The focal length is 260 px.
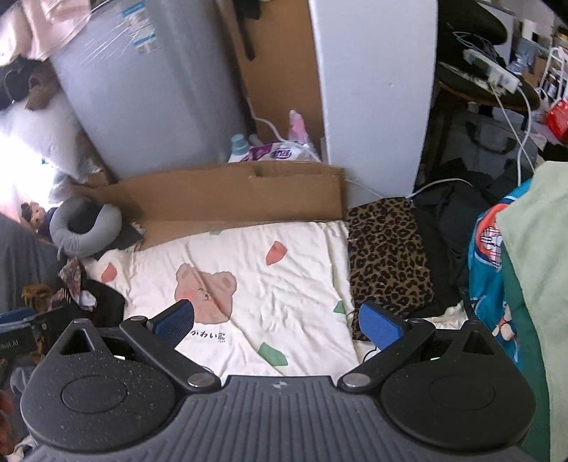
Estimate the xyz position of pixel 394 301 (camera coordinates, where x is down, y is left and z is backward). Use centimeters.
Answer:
(13.1, -25.5, -55.7)

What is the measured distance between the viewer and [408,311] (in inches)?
21.36

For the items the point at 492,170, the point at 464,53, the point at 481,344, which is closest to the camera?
the point at 481,344

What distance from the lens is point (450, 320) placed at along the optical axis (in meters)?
0.536

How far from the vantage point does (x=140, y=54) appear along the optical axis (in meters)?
0.460

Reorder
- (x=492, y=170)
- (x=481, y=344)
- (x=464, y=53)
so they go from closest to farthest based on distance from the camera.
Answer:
(x=481, y=344) → (x=464, y=53) → (x=492, y=170)

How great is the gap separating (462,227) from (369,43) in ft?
1.593

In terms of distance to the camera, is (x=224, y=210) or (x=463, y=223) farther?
(x=224, y=210)

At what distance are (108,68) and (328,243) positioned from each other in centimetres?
78.6

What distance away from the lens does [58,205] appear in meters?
0.758

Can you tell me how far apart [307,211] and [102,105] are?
0.706 m

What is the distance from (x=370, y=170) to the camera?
63.1 cm

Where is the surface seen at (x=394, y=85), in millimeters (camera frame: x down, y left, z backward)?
(-325, -231, -439)

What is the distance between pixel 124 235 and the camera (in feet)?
2.782

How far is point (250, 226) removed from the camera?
81.2cm

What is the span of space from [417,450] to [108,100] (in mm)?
865

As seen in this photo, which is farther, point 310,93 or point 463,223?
point 310,93

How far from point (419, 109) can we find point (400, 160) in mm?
146

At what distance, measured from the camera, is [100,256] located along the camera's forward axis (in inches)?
30.25

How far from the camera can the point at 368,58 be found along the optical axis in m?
0.401

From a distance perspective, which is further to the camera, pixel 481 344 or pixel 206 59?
pixel 206 59

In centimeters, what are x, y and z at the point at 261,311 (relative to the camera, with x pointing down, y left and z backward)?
(16.8, 5.2, -64.7)

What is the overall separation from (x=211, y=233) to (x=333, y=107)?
52.5 centimetres
